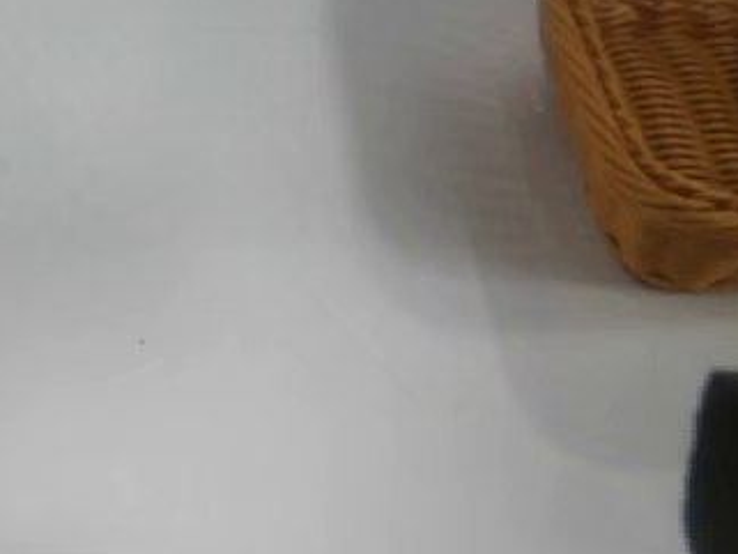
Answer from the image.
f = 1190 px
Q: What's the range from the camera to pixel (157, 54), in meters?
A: about 0.507 meters
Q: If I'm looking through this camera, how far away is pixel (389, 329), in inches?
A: about 17.2 inches
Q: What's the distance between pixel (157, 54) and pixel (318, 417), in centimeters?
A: about 18.9 centimeters
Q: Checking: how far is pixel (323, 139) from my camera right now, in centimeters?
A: about 48.8 centimeters
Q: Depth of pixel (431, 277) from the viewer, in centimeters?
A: about 45.2 centimeters
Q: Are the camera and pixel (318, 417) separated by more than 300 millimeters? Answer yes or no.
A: yes
